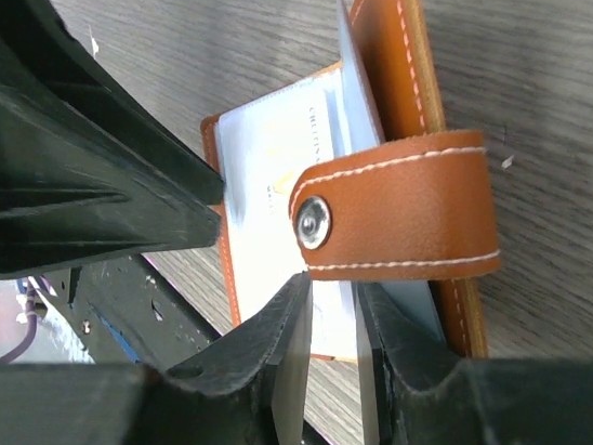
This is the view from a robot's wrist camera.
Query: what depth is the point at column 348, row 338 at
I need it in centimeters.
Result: about 15.7 centimeters
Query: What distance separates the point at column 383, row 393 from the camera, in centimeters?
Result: about 7.3 centimeters
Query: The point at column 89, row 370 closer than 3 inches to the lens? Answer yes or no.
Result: yes
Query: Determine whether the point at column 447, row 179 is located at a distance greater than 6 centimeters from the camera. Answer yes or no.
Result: yes
